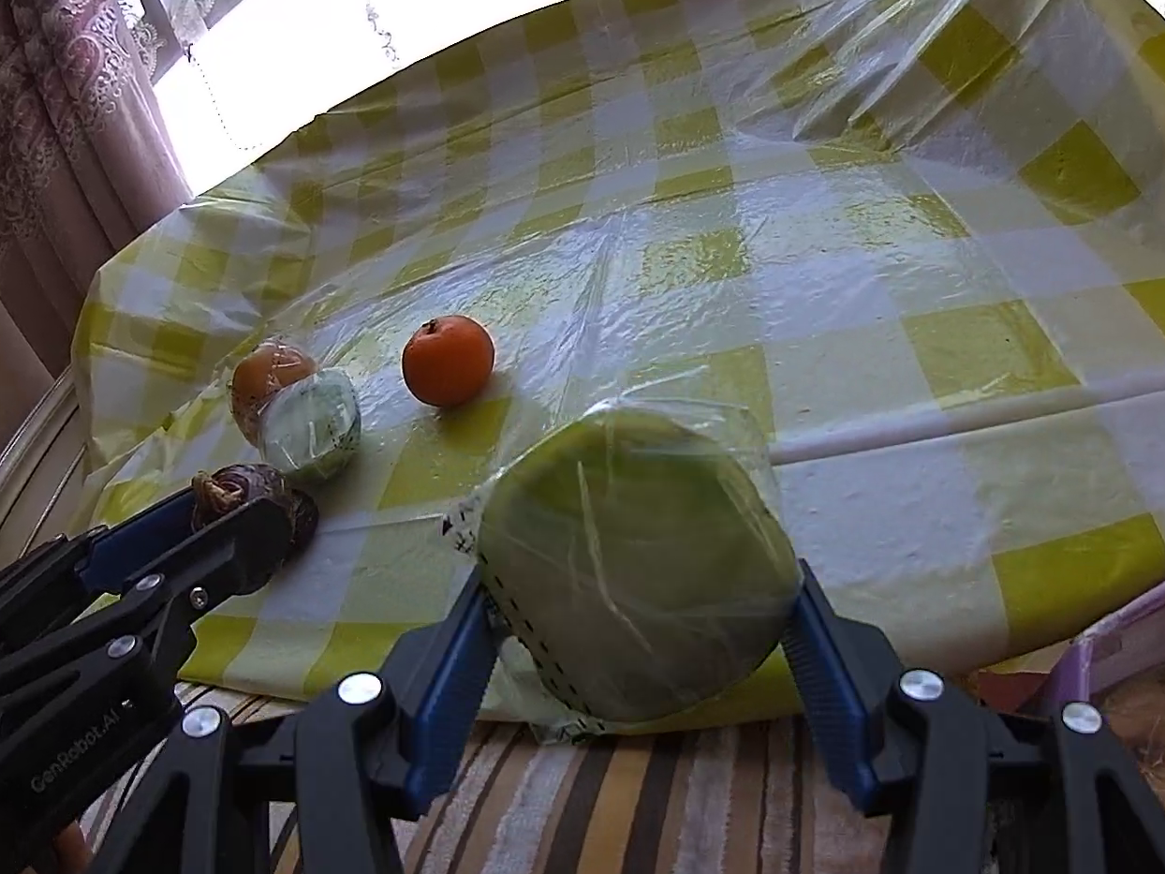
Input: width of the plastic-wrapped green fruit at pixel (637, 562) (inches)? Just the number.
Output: 2.1
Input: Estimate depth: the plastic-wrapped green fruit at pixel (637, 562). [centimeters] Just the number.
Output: 10.1
